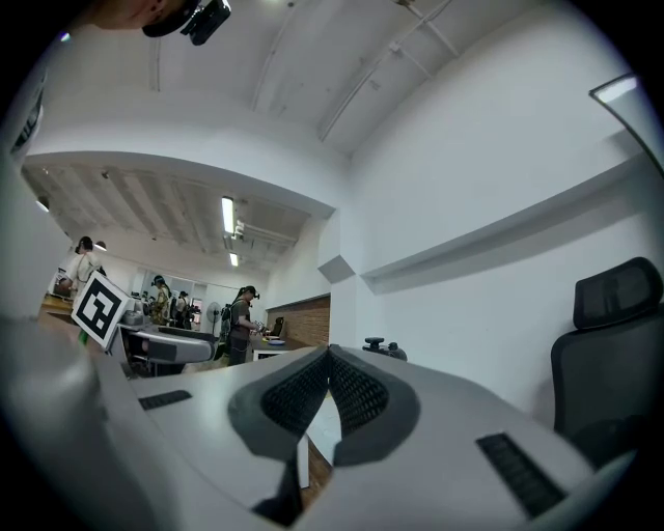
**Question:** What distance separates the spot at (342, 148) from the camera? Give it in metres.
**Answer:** 1.7 metres.

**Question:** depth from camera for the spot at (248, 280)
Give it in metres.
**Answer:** 5.4 metres.

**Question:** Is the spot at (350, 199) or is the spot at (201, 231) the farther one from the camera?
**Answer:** The spot at (201, 231).

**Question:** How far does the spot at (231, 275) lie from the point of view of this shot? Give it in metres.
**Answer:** 5.1 metres.

